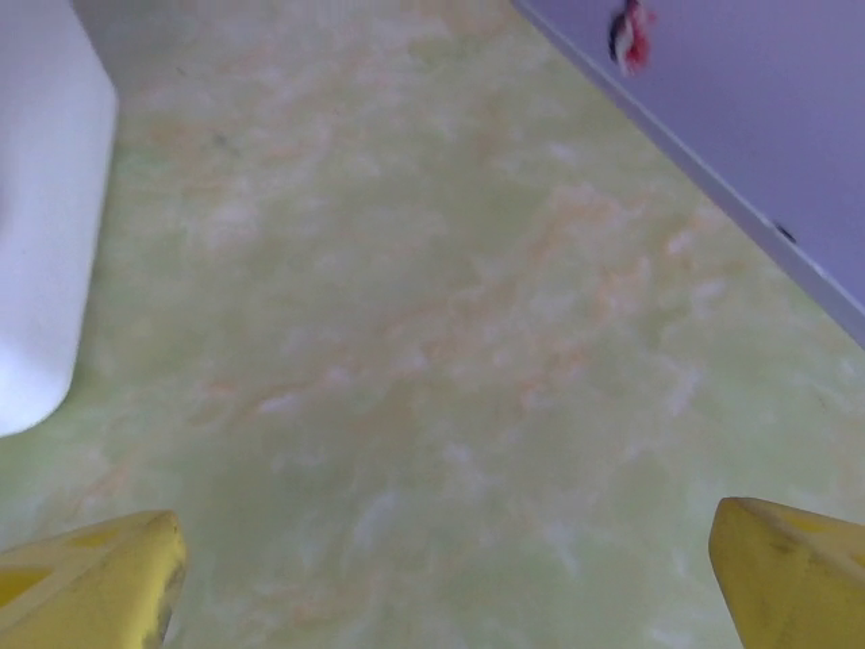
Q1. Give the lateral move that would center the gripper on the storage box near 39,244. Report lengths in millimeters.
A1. Estimate: 137mm to the left.

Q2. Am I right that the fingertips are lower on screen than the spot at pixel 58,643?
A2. No.

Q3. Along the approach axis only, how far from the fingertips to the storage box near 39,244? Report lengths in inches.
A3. 4.1in forward.

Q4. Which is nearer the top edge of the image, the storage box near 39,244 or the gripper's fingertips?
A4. The storage box near 39,244 is closer to the top edge than the gripper's fingertips.

